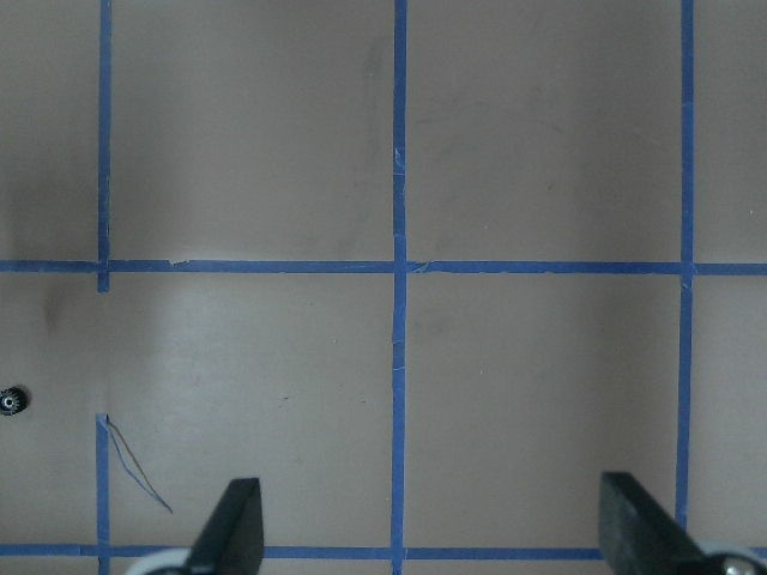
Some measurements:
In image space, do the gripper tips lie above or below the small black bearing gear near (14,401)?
Below.
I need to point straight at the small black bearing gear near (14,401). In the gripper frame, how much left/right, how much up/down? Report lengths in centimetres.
31.9 cm to the left, then 6.9 cm down.
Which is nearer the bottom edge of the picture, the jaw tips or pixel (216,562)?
Pixel (216,562).
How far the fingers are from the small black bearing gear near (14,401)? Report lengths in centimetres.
Approx. 43.6 cm.
